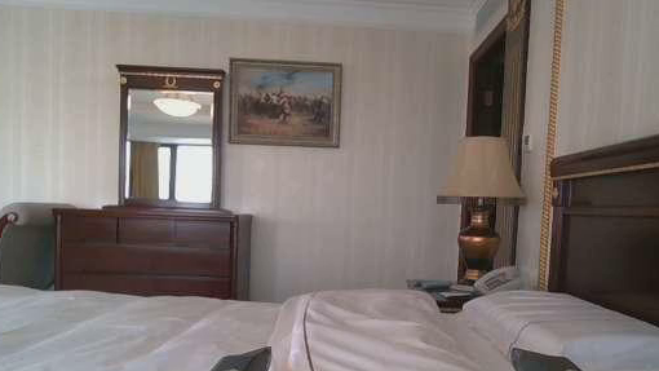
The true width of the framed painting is 77 cm.
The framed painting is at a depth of 363 cm.
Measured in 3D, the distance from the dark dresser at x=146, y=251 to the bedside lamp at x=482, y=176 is 213 cm.
